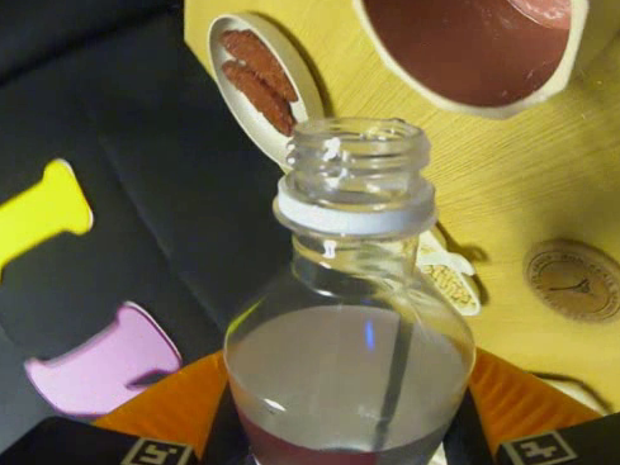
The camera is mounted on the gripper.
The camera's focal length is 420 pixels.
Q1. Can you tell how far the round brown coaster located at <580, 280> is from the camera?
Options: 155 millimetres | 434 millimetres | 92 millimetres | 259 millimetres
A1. 259 millimetres

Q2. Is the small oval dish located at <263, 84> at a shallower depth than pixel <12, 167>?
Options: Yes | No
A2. Yes

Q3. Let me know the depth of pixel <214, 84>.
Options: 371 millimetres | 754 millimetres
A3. 754 millimetres

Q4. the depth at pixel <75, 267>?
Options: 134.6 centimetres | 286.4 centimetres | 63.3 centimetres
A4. 63.3 centimetres

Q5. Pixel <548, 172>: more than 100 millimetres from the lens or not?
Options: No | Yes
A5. Yes

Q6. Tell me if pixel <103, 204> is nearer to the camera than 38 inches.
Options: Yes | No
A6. Yes

